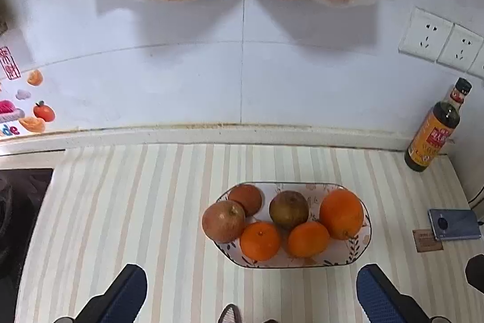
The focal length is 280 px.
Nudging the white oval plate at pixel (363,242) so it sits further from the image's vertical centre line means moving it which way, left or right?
right
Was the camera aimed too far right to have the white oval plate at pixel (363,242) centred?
no
